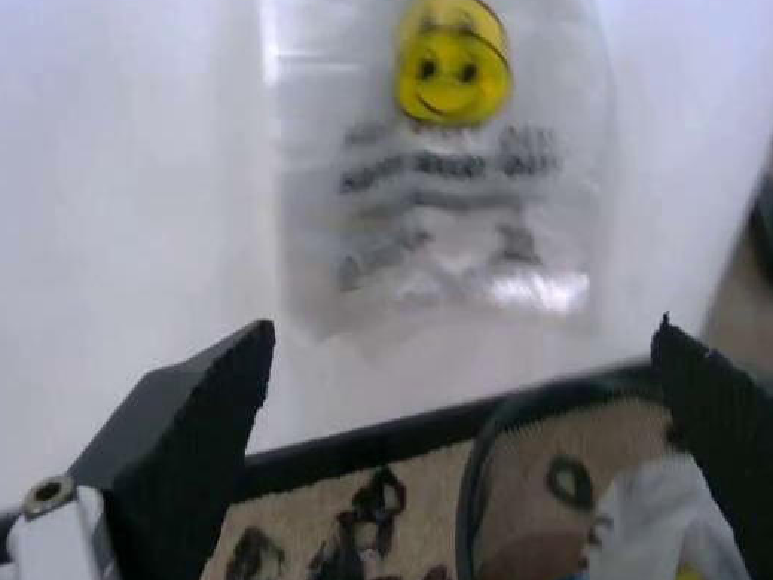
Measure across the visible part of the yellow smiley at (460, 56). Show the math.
Real size ≈ 8.9 cm
Edges: (400, 51), (506, 60)
Size in pixels = sqrt((506 - 400)^2 + (60 - 51)^2) = 106 px
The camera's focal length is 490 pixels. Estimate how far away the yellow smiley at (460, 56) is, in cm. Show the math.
Distance = focal length * real size / size in pixels = 490 * 8.9 / 106 = 41.1 cm
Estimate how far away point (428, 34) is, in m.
0.40
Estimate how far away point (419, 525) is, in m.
0.57
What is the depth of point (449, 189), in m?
0.45
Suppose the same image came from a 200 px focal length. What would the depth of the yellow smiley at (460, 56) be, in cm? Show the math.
Distance = focal length * real size / size in pixels = 200 * 8.9 / 106 = 16.8 cm
